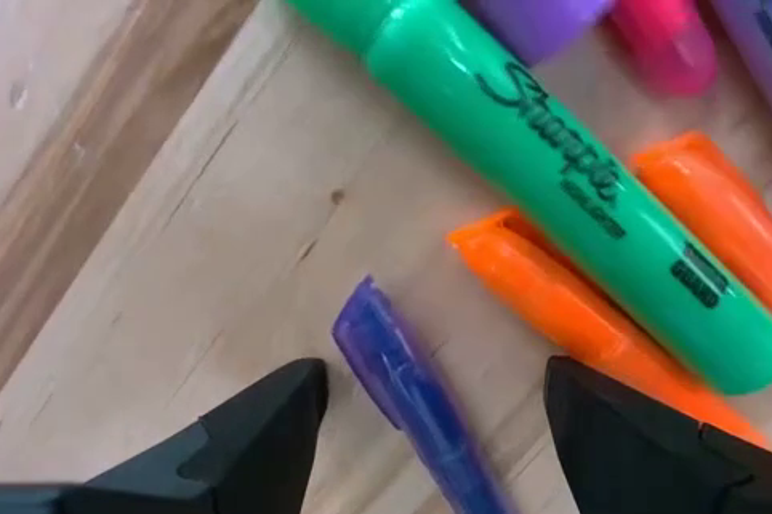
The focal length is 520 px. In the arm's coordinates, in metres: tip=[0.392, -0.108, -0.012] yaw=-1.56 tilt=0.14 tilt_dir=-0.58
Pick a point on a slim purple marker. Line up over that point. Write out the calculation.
Slim purple marker: pixel (423, 425)
Where the gripper would land: (443, 384)
Error right in the picture ≈ -0.007 m
Error up in the picture ≈ 0.001 m
Picture right, in the arm's axes = (cos(yaw), sin(yaw)) = (cos(-1.56), sin(-1.56)) = (0.011, -1.000)
Picture up, in the arm's axes = (-sin(yaw), cos(yaw)) = (1.000, 0.011)
Move = error right × picture right + error up × picture up = -0.007 × (0.011, -1.000) + 0.001 × (1.000, 0.011) = (0.001, 0.007) m
New position = tip + move = (0.392, -0.108) + (0.001, 0.007) = (0.393, -0.101) m
Distance to move = √(0.001² + 0.007²) = 0.007 m
Lined up already (within 0.02 m)? 0.007 < 0.02, so yes
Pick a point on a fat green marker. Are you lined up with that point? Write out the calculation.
Fat green marker: pixel (582, 176)
Where the gripper would land: (443, 384)
Error right in the picture ≈ 0.015 m
Error up in the picture ≈ 0.043 m
Picture right, in the arm's axes = (cos(yaw), sin(yaw)) = (cos(-1.56), sin(-1.56)) = (0.011, -1.000)
Picture up, in the arm's axes = (-sin(yaw), cos(yaw)) = (1.000, 0.011)
Move = error right × picture right + error up × picture up = 0.015 × (0.011, -1.000) + 0.043 × (1.000, 0.011) = (0.043, -0.015) m
New position = tip + move = (0.392, -0.108) + (0.043, -0.015) = (0.435, -0.123) m
Distance to move = √(0.043² + (-0.015)²) = 0.046 m
Lined up (within 0.02 m)? 0.046 ≥ 0.02, so no
